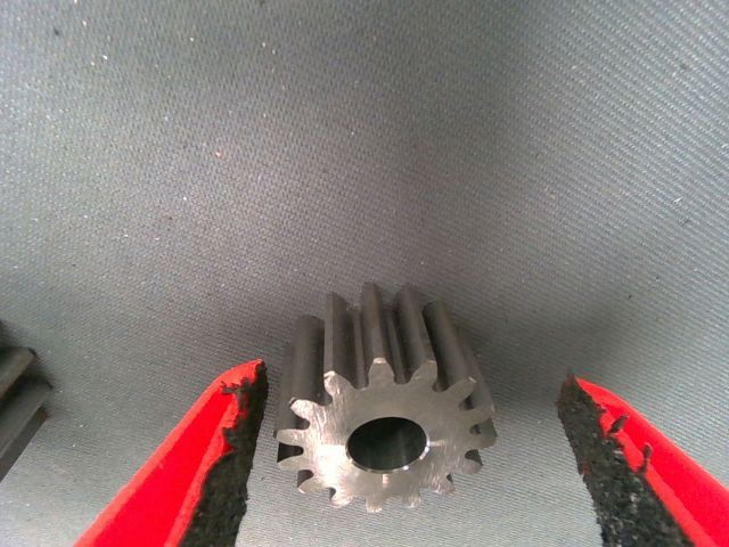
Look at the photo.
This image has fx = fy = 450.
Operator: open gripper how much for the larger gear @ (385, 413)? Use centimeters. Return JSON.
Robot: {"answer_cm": 3.8}
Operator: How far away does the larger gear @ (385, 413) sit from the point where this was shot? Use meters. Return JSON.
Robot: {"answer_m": 0.079}
